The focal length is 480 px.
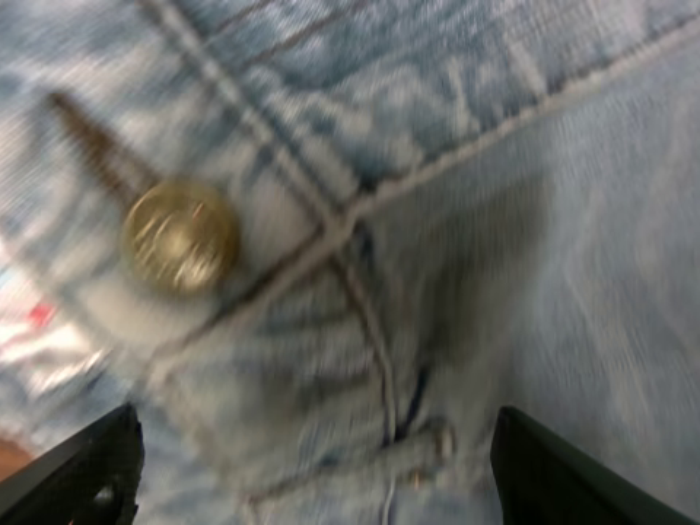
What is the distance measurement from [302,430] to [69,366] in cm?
5.5

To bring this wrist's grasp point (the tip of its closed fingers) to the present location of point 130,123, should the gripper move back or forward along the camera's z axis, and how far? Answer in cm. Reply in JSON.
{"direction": "back", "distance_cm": 1.9}

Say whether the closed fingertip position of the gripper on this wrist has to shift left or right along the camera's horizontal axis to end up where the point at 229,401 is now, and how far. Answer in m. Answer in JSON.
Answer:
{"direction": "left", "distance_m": 0.021}

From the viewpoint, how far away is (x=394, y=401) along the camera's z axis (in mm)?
121

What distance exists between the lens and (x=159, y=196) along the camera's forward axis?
8.2 centimetres

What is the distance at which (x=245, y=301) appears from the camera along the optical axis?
0.097 m

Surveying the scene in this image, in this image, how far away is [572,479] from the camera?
2.70 inches

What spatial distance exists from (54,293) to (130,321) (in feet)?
0.048

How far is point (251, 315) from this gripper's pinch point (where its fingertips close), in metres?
0.027

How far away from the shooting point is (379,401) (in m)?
0.119

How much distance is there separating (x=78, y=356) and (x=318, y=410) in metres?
0.055

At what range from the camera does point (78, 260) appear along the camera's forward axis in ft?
0.273

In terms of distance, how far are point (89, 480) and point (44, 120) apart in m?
0.058

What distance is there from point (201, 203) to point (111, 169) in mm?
16

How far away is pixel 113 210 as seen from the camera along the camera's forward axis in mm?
81

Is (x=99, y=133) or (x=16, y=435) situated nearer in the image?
(x=99, y=133)

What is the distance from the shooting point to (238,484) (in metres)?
0.118

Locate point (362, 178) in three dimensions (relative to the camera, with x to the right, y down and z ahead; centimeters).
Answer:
(0.2, -1.7, 9.4)

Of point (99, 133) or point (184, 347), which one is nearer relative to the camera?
point (99, 133)

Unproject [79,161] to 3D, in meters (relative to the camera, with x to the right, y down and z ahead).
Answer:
(-0.045, -0.017, 0.076)

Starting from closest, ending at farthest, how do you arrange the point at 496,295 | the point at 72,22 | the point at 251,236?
1. the point at 72,22
2. the point at 251,236
3. the point at 496,295

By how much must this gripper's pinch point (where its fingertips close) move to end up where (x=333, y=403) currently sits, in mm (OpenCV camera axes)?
(2, 0, 21)

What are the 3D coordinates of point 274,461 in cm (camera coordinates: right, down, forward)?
(-1.9, 5.0, 11.8)

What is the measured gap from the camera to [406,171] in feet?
0.316

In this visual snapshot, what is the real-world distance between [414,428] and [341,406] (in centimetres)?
2.3

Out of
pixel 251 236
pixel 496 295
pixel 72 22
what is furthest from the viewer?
pixel 496 295
